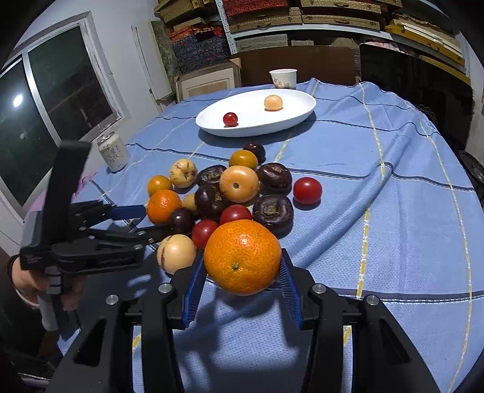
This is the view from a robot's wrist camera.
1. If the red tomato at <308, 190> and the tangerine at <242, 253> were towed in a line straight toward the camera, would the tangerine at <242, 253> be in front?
yes
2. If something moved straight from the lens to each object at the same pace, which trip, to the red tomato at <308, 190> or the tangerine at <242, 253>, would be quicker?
the tangerine
